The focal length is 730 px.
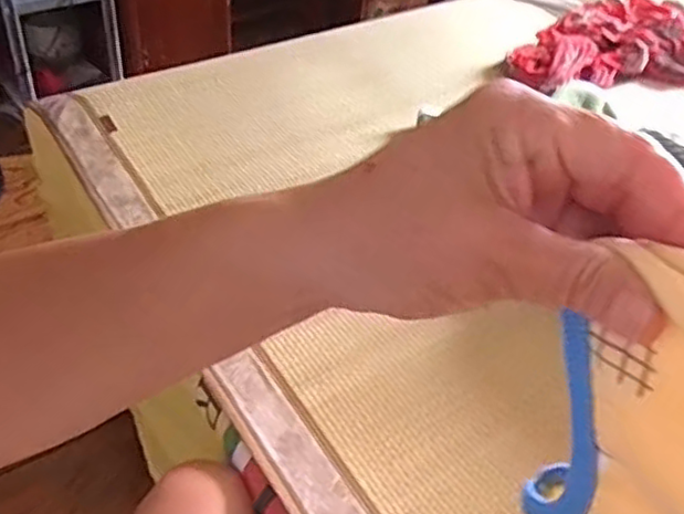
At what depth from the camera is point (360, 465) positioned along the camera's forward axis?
625 mm

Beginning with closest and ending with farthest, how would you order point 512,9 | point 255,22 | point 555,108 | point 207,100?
point 555,108, point 207,100, point 512,9, point 255,22

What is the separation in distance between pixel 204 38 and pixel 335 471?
1.32 m

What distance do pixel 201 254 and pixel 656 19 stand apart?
1118 mm

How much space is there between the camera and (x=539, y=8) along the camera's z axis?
4.336 ft

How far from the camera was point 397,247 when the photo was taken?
227 mm

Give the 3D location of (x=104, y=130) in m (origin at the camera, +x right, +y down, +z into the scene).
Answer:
(-0.302, -0.161, 0.910)

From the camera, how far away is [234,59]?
1067 millimetres

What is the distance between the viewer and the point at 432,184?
0.22 metres

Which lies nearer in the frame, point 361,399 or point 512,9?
point 361,399

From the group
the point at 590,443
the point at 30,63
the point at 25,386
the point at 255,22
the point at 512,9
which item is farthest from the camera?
the point at 255,22

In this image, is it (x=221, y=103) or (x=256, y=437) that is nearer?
(x=256, y=437)

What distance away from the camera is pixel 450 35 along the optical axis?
126.0 centimetres

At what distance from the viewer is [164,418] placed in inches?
36.00

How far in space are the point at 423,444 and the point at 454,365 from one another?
89 mm

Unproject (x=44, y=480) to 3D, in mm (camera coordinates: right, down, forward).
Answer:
(-427, 317, 1076)

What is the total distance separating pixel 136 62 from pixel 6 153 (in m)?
0.34

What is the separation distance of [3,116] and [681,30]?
133.5cm

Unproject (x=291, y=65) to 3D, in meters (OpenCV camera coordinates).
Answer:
(-0.077, -0.293, 1.087)

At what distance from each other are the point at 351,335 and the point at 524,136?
20.09 inches

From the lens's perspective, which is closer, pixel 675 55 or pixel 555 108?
pixel 555 108

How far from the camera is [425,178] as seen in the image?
0.725 feet

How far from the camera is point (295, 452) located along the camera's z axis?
62.7 centimetres
